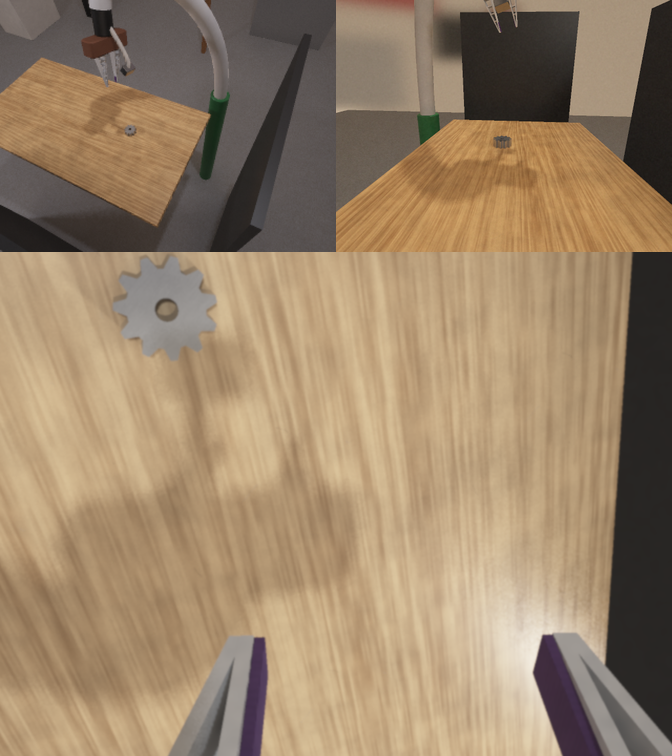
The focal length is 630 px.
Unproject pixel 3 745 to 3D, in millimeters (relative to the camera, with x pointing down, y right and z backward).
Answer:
(167, -229, -431)

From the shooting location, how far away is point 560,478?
47.6 centimetres

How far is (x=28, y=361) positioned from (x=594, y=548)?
43.5cm

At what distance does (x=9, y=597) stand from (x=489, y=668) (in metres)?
0.38

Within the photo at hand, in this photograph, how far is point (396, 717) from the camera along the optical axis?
535mm

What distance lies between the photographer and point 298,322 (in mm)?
368

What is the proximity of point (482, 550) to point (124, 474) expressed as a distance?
0.883ft

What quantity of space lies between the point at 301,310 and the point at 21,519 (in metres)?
0.21

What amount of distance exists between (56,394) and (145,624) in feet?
0.54

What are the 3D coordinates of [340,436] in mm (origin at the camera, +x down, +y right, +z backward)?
(-44, 3, -407)

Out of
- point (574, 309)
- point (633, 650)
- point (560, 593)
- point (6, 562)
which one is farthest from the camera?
point (633, 650)

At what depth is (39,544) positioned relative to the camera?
379 millimetres

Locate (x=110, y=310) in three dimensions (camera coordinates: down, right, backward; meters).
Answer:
(-0.103, -0.121, -0.336)

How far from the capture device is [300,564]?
1.444ft

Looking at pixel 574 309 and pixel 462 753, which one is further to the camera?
pixel 462 753

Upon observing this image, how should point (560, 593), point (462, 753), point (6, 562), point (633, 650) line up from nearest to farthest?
point (6, 562) < point (560, 593) < point (462, 753) < point (633, 650)

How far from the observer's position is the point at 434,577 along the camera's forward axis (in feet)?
1.58

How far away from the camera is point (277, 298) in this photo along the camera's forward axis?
359 mm

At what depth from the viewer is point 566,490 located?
48.3 cm

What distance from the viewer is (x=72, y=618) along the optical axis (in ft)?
1.33

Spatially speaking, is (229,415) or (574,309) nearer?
(229,415)

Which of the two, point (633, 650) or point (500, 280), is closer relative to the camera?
point (500, 280)

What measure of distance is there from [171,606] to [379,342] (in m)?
0.22
